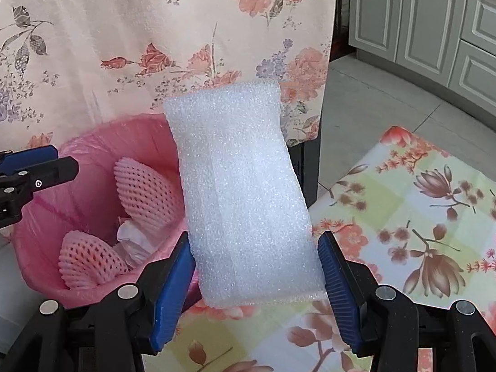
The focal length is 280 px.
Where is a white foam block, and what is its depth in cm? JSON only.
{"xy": [249, 221], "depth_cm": 11.3}
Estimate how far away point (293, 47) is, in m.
0.474
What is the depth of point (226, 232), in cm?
11.2
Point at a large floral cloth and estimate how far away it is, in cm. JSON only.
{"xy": [73, 1], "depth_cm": 22.8}
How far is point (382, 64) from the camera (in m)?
1.622
